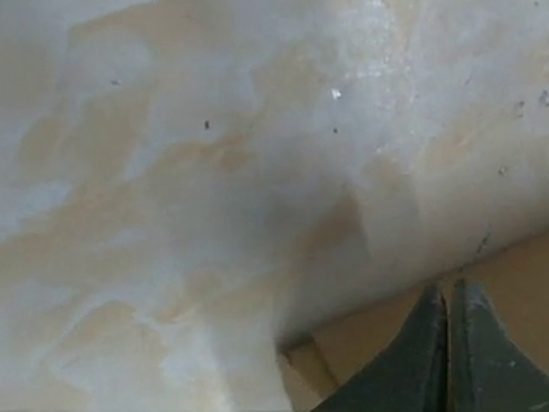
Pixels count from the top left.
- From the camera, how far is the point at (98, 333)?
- The depth is 159 mm.
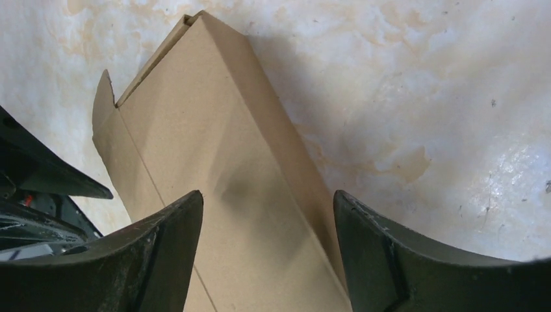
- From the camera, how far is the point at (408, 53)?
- The depth is 143 mm.
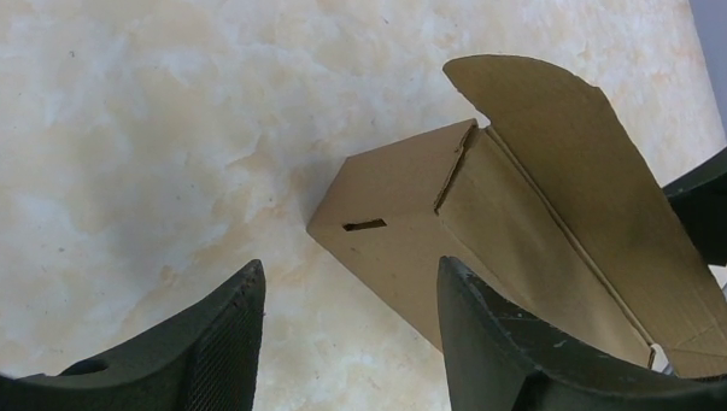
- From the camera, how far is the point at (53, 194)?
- The depth is 201 mm.
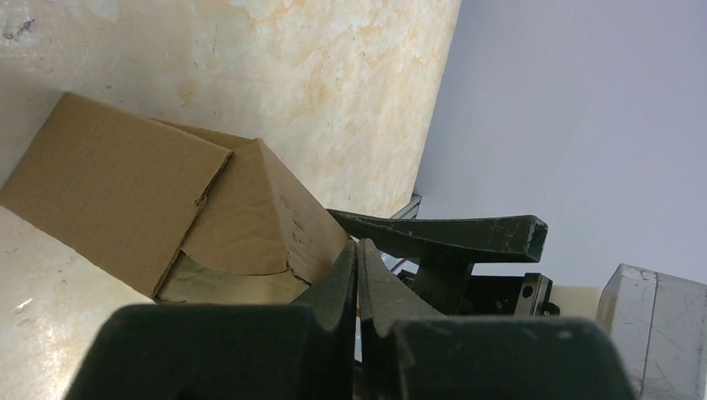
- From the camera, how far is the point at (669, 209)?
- The depth is 567 mm.
